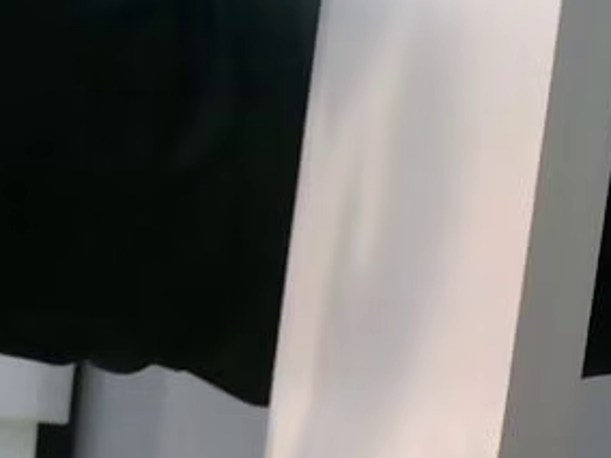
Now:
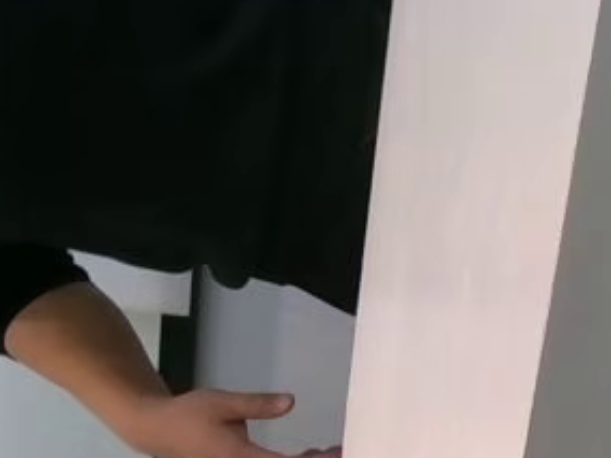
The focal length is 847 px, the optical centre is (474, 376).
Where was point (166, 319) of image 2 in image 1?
[43, 429]
